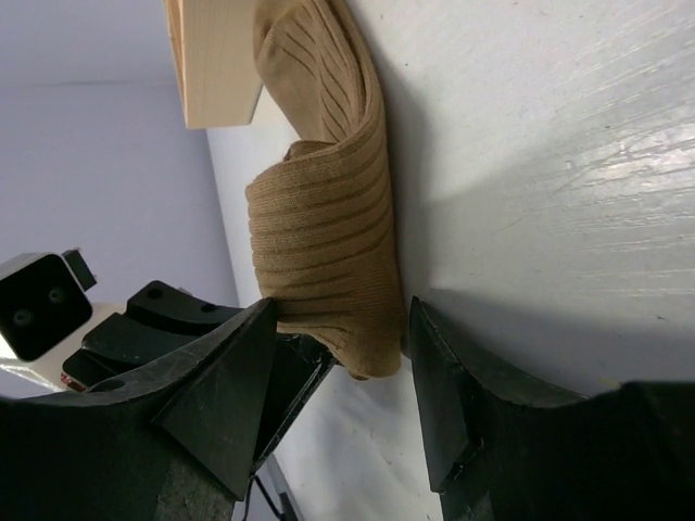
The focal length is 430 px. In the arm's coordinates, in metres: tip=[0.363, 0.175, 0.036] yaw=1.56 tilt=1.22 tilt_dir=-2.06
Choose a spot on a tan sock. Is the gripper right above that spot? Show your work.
Tan sock: at (319, 205)
Going straight down, the gripper lands at: (390, 300)
Error right in the picture ≈ -0.003 m
Error up in the picture ≈ 0.037 m
Picture right, in the arm's axes = (cos(yaw), sin(yaw)) = (cos(1.56), sin(1.56)) = (0.011, 1.000)
Picture up, in the arm's axes = (-sin(yaw), cos(yaw)) = (-1.000, 0.011)
Move = error right * picture right + error up * picture up = -0.003 * (0.011, 1.000) + 0.037 * (-1.000, 0.011) = (-0.037, -0.003) m
Target = tip + move = (0.363, 0.175) + (-0.037, -0.003) = (0.326, 0.172) m
Length of the move = sqrt((-0.037)^2 + (-0.003)^2) = 0.037 m
Lined up (within 0.02 m)? 0.037 >= 0.02, so no
